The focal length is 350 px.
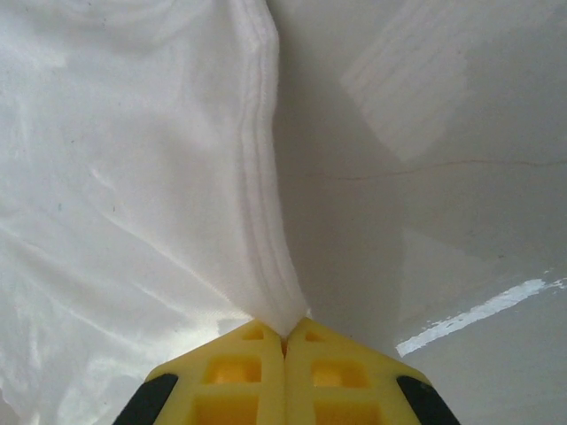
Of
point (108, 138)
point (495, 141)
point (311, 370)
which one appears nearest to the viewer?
point (311, 370)

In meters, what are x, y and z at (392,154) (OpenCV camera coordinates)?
(0.037, -0.020, 0.118)

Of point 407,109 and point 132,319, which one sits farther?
point 132,319

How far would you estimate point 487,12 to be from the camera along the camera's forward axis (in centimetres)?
9.3

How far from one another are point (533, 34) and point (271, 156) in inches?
3.50

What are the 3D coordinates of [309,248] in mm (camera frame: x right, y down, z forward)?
(12, 15, 147)

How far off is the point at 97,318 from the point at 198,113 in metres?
0.189

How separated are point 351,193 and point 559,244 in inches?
2.55

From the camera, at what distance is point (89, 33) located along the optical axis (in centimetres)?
17.2

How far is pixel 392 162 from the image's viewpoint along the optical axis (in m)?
0.118

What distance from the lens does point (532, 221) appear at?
10.3cm

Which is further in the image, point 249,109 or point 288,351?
point 249,109

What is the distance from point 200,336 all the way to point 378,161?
0.455 ft

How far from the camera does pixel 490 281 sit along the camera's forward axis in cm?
11.4

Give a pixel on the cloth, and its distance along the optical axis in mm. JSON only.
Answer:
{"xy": [276, 297], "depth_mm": 94}

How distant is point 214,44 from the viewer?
5.25 inches

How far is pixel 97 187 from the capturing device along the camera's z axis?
210 mm

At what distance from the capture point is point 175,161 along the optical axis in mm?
165
